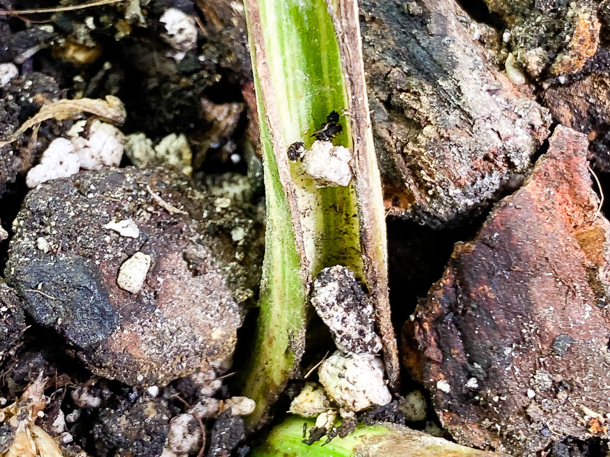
What's the z-distance of the reddish brown bark chip @ (529,319) from the camera? Depth: 3.6 inches.
How much distance separates the camera from the surface at (404,97)? That's 3.7 inches.
Based on this photo, what's the distance between the surface at (328,27) and the reddish brown bark chip @ (529,319)? roughly 1.3 inches
Could you check if the surface at (520,323) is closer to the camera than 6 inches? Yep.
How far away from the viewer does the surface at (328,27) sit? 3.2 inches from the camera.
Camera distance of the surface at (573,298)? Around 3.6 inches.
